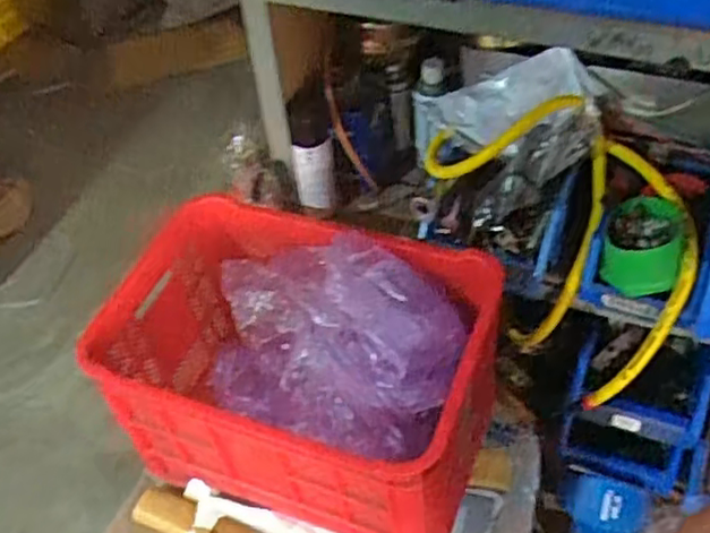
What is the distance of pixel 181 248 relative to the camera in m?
1.170

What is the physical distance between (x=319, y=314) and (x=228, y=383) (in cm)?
22.8

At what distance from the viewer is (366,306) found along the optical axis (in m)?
1.039

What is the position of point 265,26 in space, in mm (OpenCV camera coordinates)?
(-123, -331, 1039)

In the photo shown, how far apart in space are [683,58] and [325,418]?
628mm

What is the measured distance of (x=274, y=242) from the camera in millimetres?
1173

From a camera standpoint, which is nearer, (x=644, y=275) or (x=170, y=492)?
(x=644, y=275)

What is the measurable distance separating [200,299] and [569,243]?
0.567 meters

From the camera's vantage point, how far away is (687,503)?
1294 millimetres

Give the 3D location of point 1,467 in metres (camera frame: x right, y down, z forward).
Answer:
(-0.741, 0.423, 1.592)

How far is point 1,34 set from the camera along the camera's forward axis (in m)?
2.571

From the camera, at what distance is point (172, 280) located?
3.804 ft

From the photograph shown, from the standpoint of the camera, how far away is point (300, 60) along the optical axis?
1.100 m

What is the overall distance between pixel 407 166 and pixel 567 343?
0.457 metres

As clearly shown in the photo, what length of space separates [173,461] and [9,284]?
0.975m

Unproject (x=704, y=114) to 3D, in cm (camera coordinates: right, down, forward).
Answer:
(47.3, -20.5, 101.9)

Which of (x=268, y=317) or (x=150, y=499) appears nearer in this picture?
(x=268, y=317)

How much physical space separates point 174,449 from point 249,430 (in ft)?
0.645

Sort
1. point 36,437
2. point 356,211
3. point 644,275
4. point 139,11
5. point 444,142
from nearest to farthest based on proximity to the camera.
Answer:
point 644,275 < point 444,142 < point 356,211 < point 36,437 < point 139,11

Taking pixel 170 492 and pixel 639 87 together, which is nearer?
pixel 639 87

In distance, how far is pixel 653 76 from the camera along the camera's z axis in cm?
100.9

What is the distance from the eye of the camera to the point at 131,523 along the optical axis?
3.943 feet

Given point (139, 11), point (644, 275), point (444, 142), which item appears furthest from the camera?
point (139, 11)
